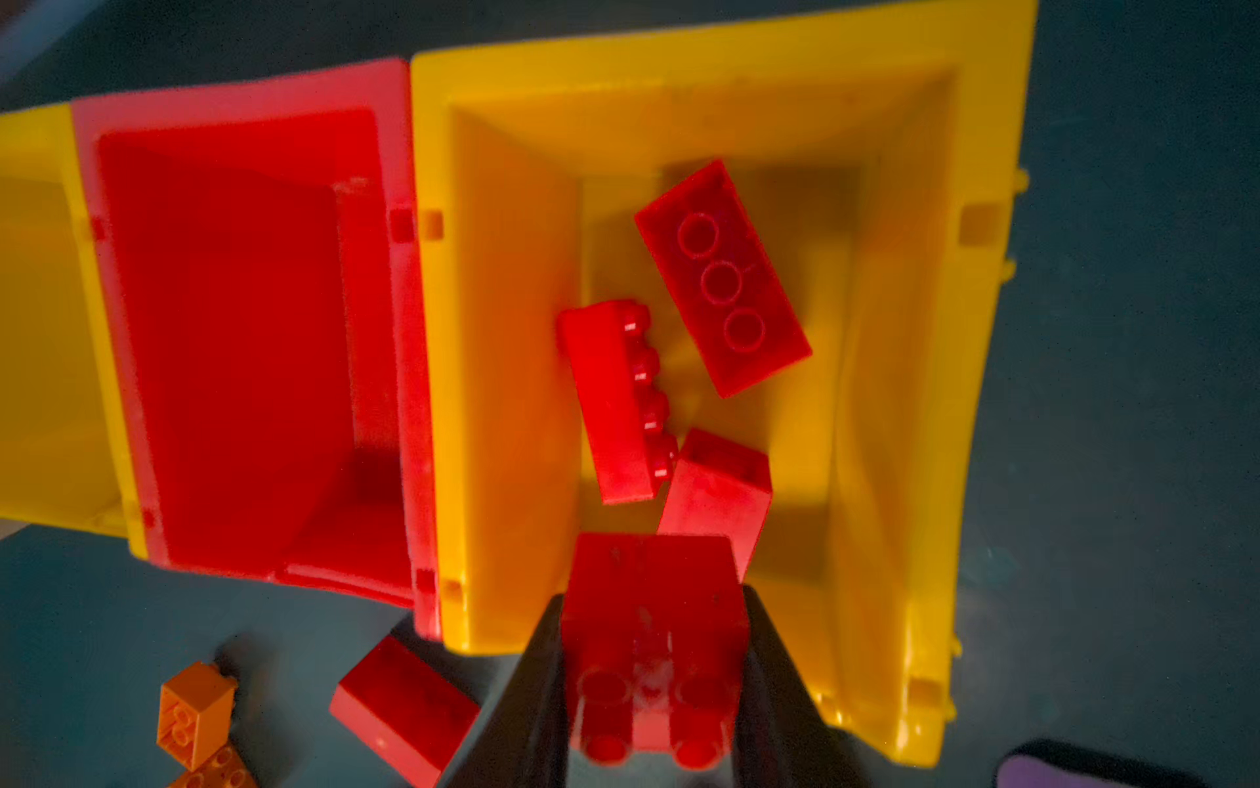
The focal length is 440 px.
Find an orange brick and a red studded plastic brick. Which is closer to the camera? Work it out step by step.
Orange brick: pixel (194, 704), depth ≈ 26.4 cm
Red studded plastic brick: pixel (697, 231), depth ≈ 13.9 cm
Comparison: 13.9 < 26.4
Closer to the camera: red studded plastic brick
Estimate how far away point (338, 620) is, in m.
0.250
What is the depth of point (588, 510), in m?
0.187
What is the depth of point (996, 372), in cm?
14.5
